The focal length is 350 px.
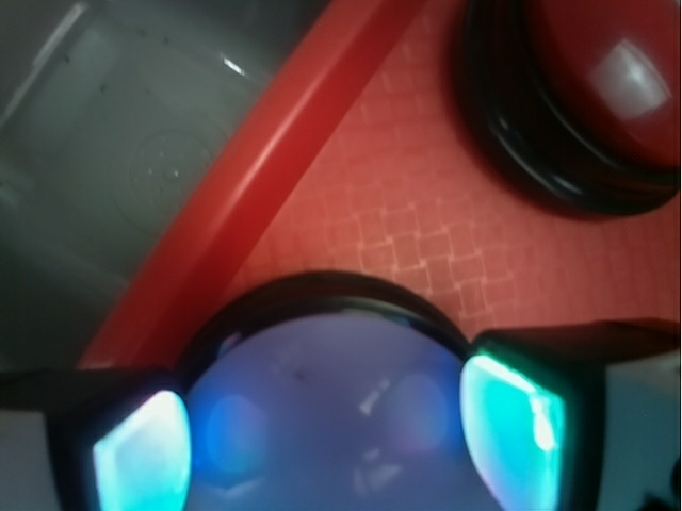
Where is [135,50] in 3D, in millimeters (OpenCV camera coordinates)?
(-90, -101, 160)

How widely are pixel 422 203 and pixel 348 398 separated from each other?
0.192 feet

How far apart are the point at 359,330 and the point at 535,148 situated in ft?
0.212

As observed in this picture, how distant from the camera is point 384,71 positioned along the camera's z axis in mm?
98

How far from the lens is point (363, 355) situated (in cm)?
6.4

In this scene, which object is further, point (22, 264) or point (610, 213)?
point (22, 264)

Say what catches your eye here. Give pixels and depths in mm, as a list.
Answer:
- sink (117, 138): 158 mm
- red button (597, 84): 67 mm
- purple button (329, 415): 61 mm

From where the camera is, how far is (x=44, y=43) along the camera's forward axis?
0.514 ft

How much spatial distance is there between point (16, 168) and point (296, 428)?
0.606 feet

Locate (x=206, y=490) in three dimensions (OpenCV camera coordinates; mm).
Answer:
(-21, 42, 62)

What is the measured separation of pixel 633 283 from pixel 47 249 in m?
0.228

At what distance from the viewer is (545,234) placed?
9.9cm

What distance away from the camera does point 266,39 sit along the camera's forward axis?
0.522ft

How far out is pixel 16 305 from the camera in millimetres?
149

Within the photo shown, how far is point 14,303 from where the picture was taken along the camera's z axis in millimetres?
149

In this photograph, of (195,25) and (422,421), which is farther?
(195,25)

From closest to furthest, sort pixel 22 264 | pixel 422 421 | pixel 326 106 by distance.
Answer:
pixel 422 421
pixel 326 106
pixel 22 264

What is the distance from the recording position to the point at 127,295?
3.21 inches
